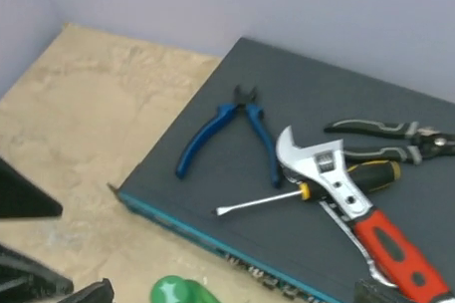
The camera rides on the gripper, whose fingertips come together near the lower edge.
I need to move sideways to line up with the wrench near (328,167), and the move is 97 millimetres right.
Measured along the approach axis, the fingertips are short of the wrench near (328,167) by 261 millimetres.
